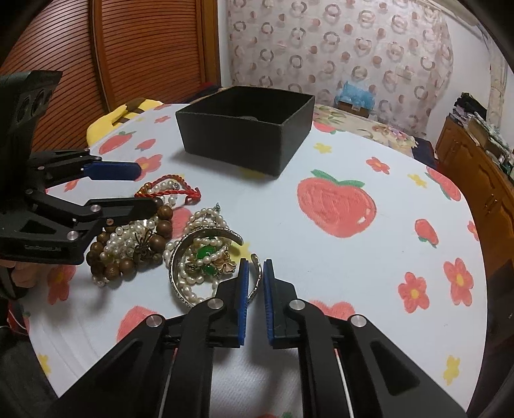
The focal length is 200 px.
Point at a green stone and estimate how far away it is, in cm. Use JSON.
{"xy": [208, 250], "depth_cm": 13.0}
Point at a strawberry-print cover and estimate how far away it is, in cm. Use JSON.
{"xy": [359, 270], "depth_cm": 12.9}
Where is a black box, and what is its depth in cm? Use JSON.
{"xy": [254, 128], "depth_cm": 16.4}
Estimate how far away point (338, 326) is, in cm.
7.1
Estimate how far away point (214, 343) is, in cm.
6.4
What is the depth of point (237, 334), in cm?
6.7
